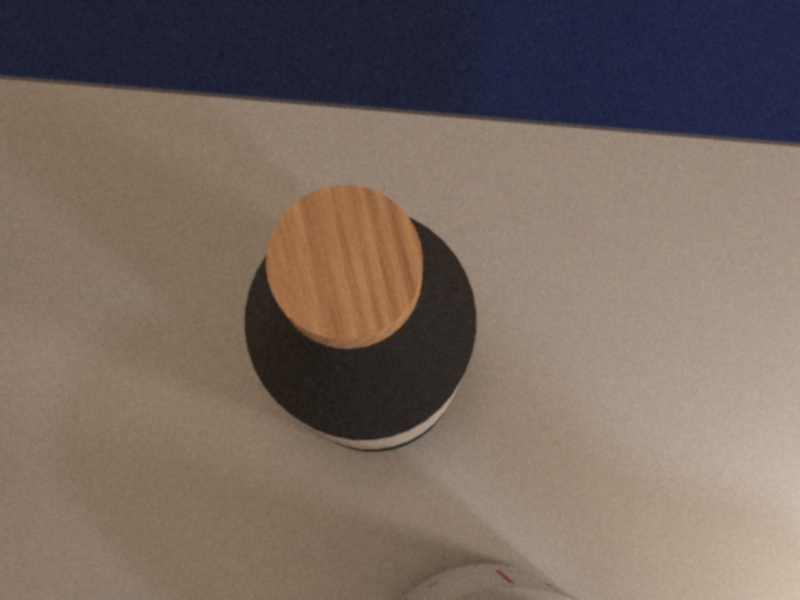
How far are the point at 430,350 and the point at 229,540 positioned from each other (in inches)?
7.28

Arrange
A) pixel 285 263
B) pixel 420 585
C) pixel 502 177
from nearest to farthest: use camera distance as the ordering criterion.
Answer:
pixel 285 263 → pixel 420 585 → pixel 502 177

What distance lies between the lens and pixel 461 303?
1.133 ft

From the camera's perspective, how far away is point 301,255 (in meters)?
0.265

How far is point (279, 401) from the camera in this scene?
1.155ft

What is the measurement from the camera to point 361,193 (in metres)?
0.266

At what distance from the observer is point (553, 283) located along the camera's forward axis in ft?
1.631

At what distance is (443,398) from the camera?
35.2cm

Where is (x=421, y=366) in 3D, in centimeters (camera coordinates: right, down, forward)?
(0.5, 1.6, 33.0)

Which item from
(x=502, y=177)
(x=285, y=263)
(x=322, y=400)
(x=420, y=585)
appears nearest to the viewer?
(x=285, y=263)

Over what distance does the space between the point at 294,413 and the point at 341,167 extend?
17.1cm

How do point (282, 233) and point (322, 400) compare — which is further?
point (322, 400)

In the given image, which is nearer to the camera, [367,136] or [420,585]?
[420,585]

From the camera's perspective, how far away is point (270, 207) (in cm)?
50.2

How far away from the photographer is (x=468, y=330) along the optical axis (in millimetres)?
350

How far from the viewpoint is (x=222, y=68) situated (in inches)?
47.35

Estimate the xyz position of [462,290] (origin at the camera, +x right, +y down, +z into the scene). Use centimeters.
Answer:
(1.6, -0.2, 34.9)

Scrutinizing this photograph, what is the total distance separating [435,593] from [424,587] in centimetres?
4.8

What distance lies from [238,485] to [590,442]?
125 millimetres

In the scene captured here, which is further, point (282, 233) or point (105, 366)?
point (105, 366)

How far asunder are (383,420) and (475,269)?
0.532 ft

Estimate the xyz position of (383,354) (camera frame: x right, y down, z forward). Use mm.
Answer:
(-4, 12, 304)

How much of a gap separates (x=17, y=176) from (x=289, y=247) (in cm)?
26.8
